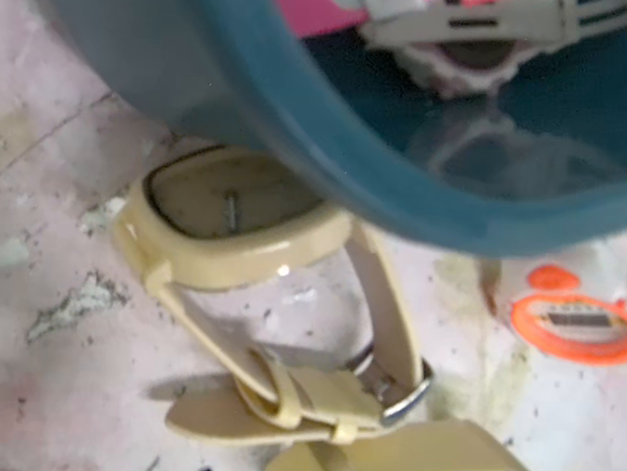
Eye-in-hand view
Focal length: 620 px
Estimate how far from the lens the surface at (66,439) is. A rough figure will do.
5 in
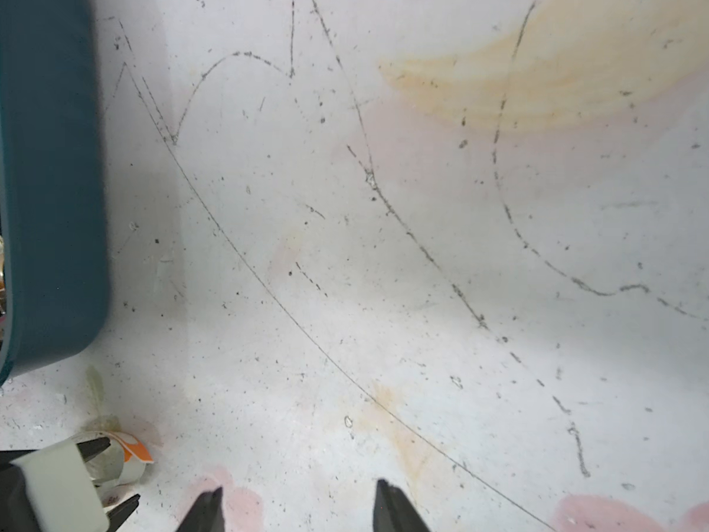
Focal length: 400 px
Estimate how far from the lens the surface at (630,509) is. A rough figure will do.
6 in
